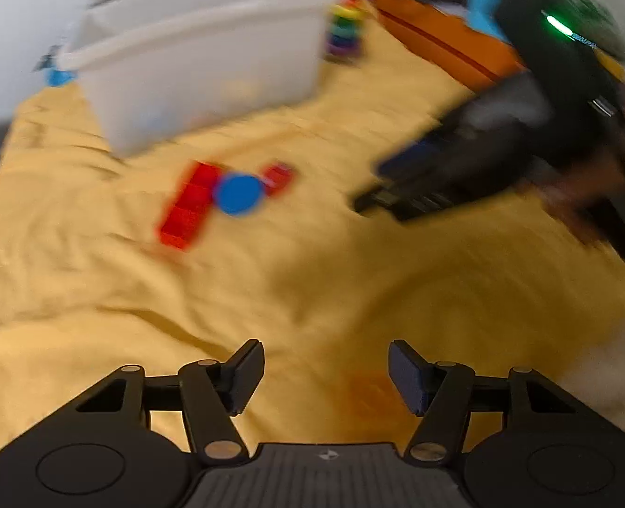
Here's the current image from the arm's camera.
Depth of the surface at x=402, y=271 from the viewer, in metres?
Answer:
0.223m
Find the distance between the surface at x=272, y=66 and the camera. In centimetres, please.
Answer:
30.6cm
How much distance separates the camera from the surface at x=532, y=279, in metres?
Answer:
0.222m
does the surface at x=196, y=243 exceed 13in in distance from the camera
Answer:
No
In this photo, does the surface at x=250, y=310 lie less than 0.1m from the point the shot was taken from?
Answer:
No
